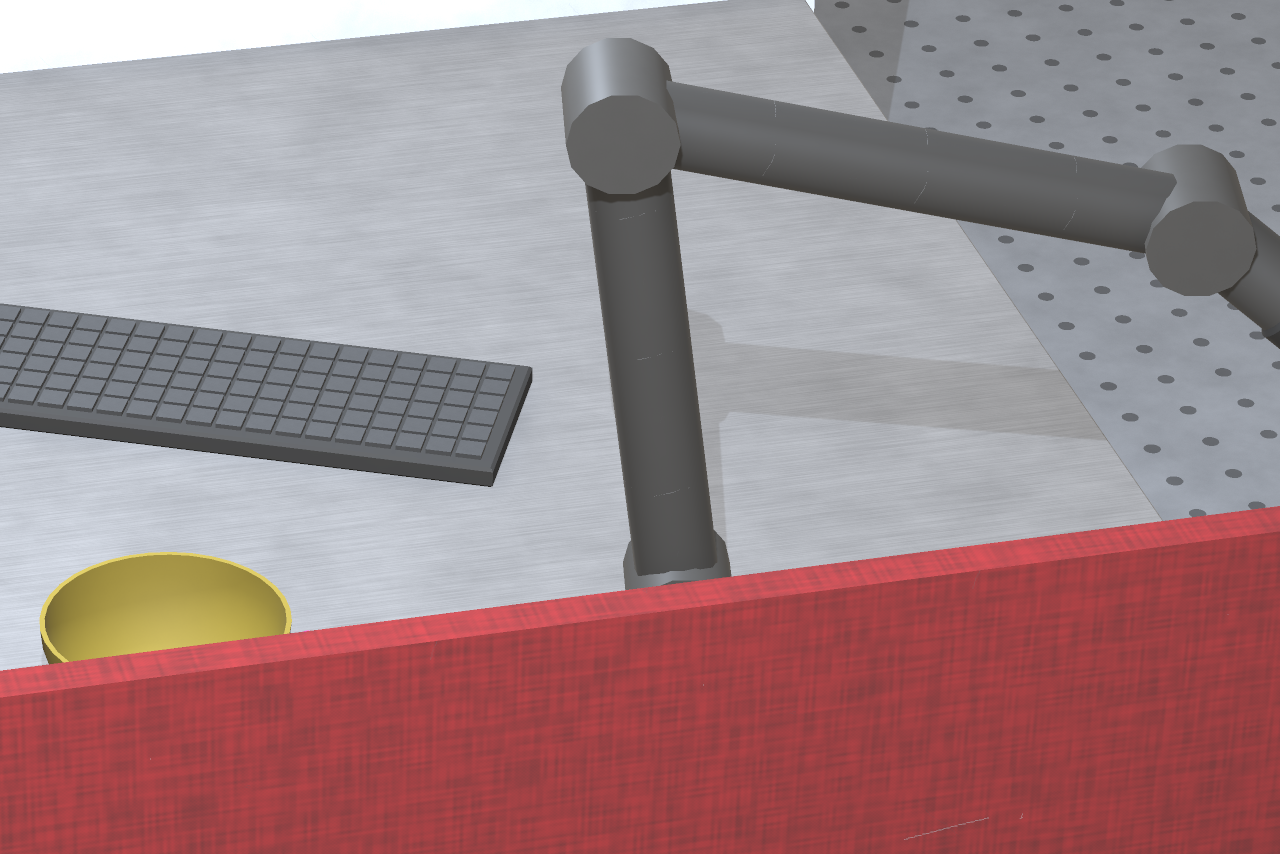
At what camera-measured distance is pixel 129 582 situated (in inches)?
127.27

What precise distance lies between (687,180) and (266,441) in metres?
0.462

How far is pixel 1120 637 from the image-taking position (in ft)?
8.141

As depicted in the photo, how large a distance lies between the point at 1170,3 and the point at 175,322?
88.86 inches

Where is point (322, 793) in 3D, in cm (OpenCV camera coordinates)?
(-13.7, 15.8, 240.1)

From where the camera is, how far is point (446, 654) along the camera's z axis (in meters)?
2.382

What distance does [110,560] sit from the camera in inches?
126.91

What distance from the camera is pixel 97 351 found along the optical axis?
3.522 m

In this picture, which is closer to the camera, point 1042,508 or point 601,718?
point 601,718

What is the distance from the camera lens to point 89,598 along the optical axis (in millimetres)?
3219

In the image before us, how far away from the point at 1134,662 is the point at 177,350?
3.827ft

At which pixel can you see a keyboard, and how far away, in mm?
(257, 395), 3488 mm

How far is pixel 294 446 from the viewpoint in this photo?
3.440 meters

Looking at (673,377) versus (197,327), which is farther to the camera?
(197,327)

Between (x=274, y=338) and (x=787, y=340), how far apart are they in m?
0.333

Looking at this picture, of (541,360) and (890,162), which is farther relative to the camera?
(541,360)

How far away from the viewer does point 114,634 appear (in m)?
3.230

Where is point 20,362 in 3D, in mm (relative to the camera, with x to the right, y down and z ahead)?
(-391, -41, 3507)
